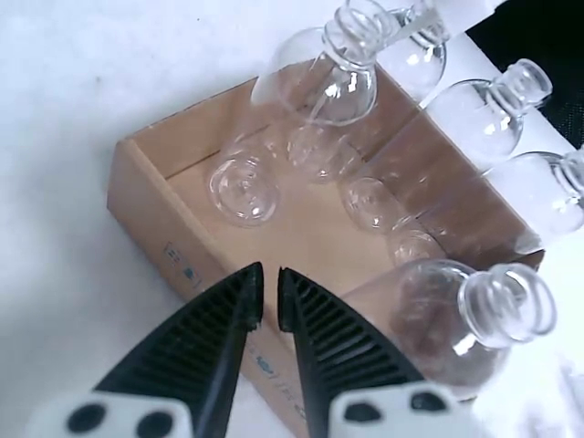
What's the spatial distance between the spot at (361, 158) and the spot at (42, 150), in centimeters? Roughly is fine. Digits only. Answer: 17
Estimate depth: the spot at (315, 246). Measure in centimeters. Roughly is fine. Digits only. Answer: 23
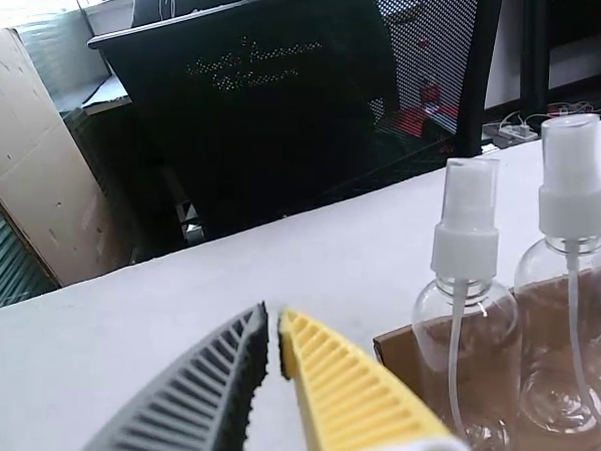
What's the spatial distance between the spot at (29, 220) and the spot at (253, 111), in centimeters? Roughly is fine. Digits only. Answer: 73
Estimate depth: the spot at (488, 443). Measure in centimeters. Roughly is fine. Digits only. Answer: 22
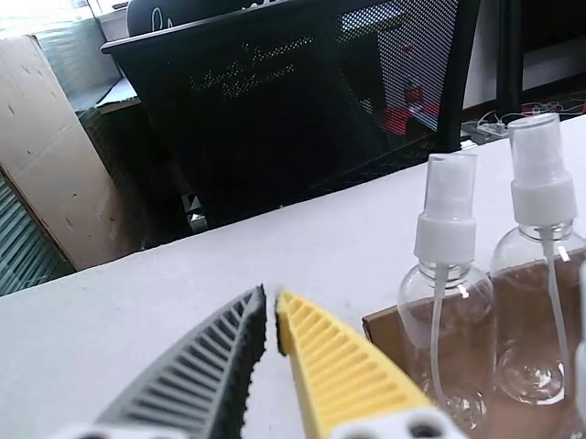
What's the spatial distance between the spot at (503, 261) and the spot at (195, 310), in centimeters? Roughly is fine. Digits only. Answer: 26
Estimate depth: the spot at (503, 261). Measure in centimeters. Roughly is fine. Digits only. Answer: 20
